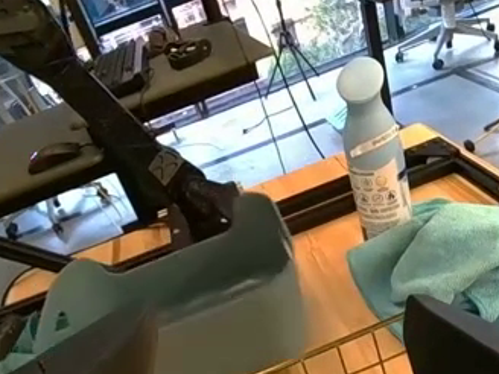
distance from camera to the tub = 0.635m.
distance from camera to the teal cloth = 0.462m.
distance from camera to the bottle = 0.497m.
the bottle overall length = 0.182m.
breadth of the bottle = 0.058m.
